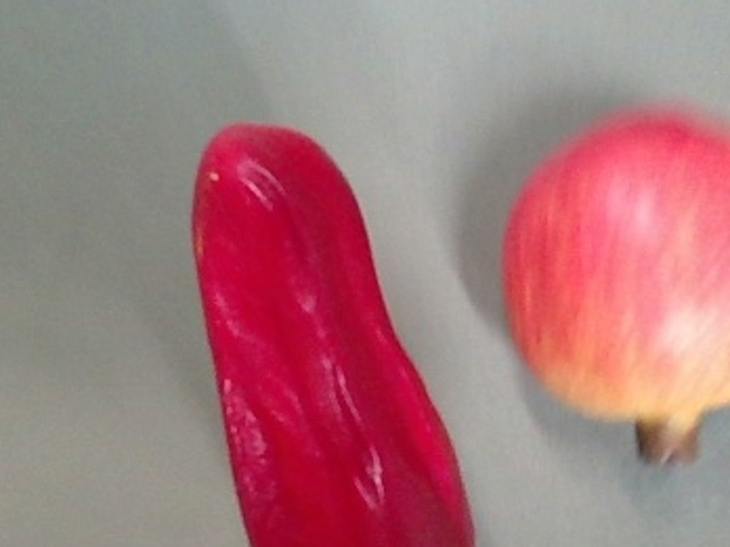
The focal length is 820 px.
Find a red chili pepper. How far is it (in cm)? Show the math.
Pixel: (353, 504)
Opposite edges: (244, 518), (461, 479)
Size in the image = √((461 − 244)² + (518 − 479)²) = 220 px
True size ≈ 3.5 cm
Distance = focal length × true size / size in the image = 820 × 3.5 / 220 = 13.0 cm
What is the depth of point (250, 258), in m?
0.120
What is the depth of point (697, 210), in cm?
18.1
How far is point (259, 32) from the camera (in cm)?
23.1
